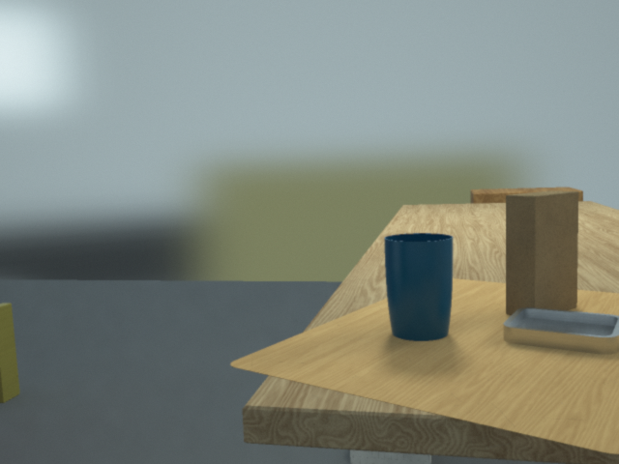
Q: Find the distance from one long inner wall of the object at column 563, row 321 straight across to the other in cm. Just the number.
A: 7.6
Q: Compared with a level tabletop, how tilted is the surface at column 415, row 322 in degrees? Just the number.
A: 84
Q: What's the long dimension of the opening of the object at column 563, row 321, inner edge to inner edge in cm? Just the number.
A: 9.0
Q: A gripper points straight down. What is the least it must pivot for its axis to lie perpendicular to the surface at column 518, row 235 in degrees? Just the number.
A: 90
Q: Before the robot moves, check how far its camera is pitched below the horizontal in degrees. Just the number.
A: 7
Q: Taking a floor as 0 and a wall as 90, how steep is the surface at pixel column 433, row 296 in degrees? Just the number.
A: 87
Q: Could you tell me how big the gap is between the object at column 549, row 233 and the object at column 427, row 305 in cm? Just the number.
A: 8.9
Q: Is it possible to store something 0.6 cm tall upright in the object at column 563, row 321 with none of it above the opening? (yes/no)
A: Yes.
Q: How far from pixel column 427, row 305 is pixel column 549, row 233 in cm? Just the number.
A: 17.6
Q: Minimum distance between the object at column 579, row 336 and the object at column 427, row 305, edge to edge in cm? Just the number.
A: 5.1
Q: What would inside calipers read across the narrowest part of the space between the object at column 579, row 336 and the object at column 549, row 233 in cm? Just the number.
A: 0.5
